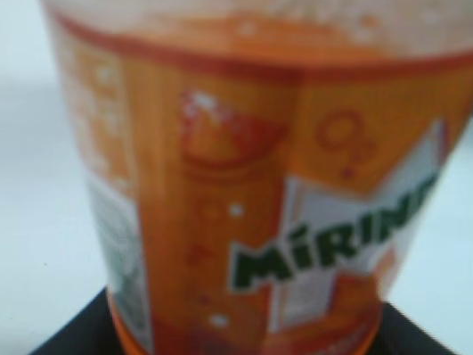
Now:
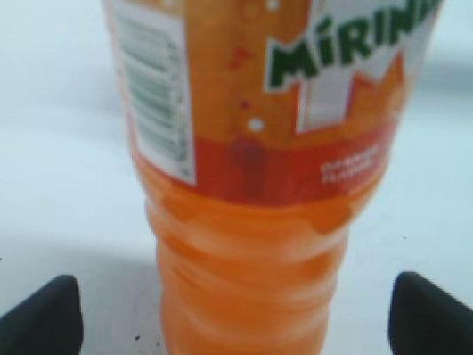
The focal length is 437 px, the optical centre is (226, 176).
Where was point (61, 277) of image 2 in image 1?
on the gripper
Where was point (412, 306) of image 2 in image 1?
on the gripper
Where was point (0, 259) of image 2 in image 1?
out of view
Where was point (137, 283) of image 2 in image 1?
out of view
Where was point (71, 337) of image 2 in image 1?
on the gripper
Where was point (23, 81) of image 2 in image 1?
out of view
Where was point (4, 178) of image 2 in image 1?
out of view
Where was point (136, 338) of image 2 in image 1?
out of view
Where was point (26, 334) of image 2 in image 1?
on the gripper
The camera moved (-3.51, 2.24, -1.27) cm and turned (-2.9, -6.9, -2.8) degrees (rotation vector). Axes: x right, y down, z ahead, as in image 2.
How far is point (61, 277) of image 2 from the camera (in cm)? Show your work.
In image 1: it moves with the camera, so can't triangulate
Depth by eye ≈ 11.3 cm
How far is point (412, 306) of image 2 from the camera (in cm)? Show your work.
In image 1: it moves with the camera, so can't triangulate
Depth by eye ≈ 10.7 cm
